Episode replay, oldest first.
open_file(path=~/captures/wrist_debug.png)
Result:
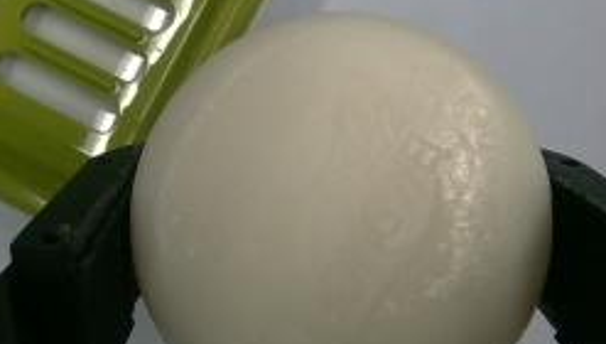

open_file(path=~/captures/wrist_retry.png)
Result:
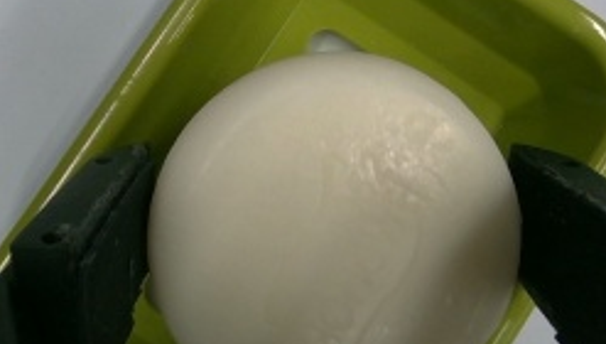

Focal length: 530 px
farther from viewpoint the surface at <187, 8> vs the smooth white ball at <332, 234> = The surface at <187, 8>
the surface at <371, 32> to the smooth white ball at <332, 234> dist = 7 centimeters
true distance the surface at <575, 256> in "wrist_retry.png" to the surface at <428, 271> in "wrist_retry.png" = 2 centimeters
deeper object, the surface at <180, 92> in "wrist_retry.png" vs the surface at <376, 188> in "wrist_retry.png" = The surface at <180, 92> in "wrist_retry.png"
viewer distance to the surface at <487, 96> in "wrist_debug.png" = 8 centimeters
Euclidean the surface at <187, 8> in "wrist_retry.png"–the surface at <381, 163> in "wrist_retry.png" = 6 centimeters
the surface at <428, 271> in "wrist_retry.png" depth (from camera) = 8 centimeters
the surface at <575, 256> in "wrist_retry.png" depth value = 8 centimeters
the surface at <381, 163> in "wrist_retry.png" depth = 8 centimeters
